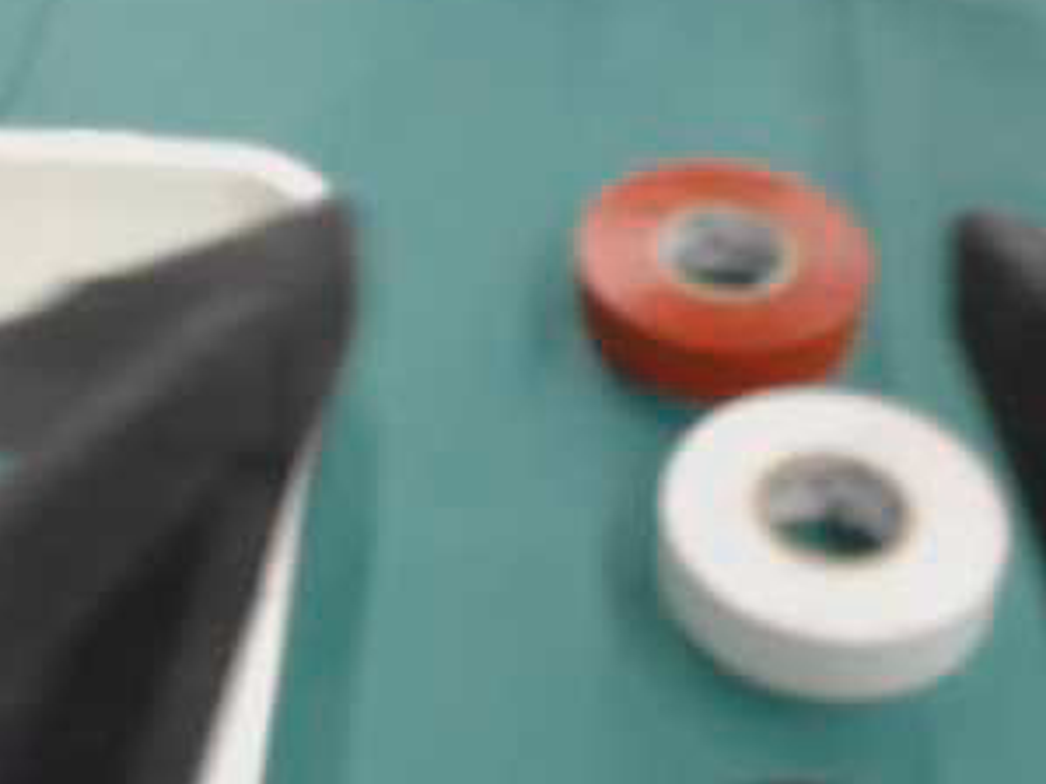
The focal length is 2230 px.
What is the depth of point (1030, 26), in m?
0.688
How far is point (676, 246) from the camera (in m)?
0.556
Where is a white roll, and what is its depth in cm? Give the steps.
Pixel: (834, 537)
Edge pixels: (661, 502), (1000, 591)
Size in pixels = √((1000 - 661)² + (591 - 502)²) = 350 px
Actual size ≈ 7.4 cm
Depth = focal length · actual size / size in pixels = 2230 · 7.4 / 350 = 47.1 cm
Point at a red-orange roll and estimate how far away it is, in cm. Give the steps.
Pixel: (722, 274)
Edge pixels: (578, 281), (872, 281)
Size in pixels = 872 - 578 = 294 px
Actual size ≈ 7.3 cm
Depth = focal length · actual size / size in pixels = 2230 · 7.3 / 294 = 55.4 cm
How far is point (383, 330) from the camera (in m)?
0.547
